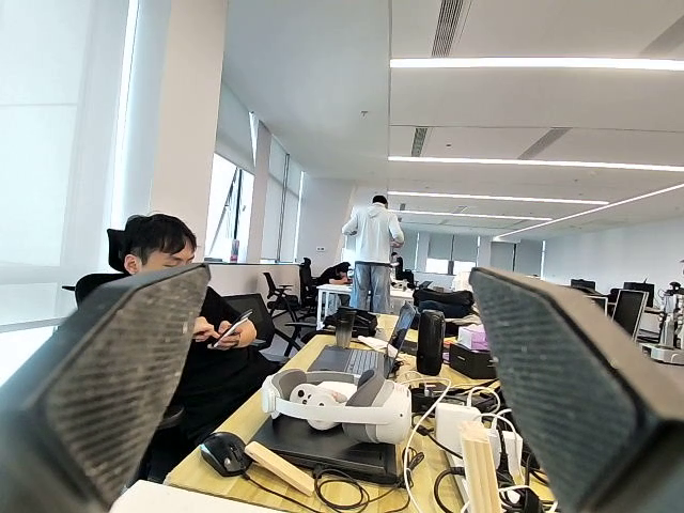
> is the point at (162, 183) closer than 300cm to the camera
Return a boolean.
true
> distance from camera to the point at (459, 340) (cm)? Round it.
126cm
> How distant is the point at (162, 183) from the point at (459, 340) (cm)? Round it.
143cm
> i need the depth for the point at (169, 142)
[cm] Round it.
146cm
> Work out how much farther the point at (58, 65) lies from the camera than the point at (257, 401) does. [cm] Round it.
43cm
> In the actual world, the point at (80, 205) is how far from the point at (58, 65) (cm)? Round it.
53cm
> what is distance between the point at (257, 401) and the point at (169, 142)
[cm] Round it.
124cm
